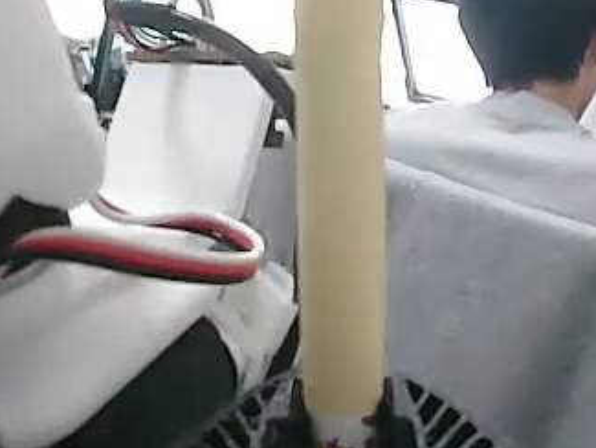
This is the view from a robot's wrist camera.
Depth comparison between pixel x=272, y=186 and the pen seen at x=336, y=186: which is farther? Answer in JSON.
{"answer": "pixel x=272, y=186"}
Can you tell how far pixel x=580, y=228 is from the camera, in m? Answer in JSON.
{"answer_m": 0.667}
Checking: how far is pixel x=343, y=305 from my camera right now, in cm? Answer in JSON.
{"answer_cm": 11.5}
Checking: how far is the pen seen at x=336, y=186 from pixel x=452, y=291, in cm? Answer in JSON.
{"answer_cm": 62.9}
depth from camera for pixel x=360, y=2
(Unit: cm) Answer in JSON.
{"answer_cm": 10.1}
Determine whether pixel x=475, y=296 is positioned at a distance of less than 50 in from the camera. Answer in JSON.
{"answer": true}
